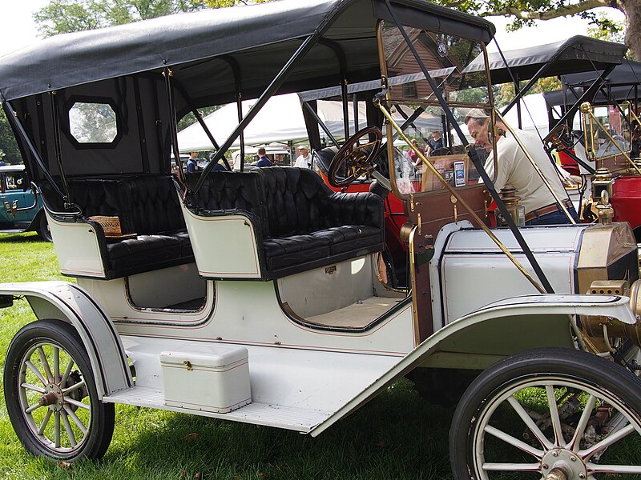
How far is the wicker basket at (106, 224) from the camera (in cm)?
395.5
